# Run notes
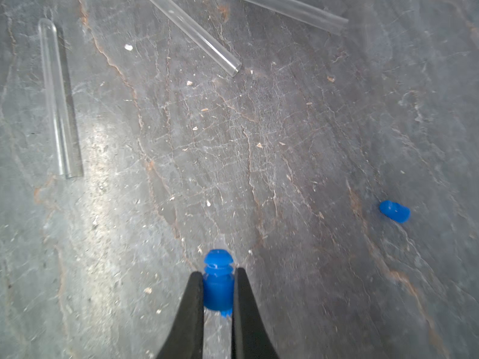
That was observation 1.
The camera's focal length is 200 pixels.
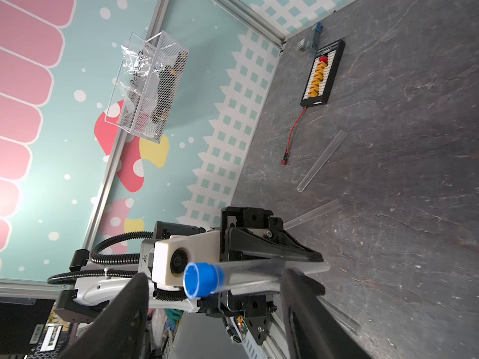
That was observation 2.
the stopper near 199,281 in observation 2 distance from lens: 0.11 meters
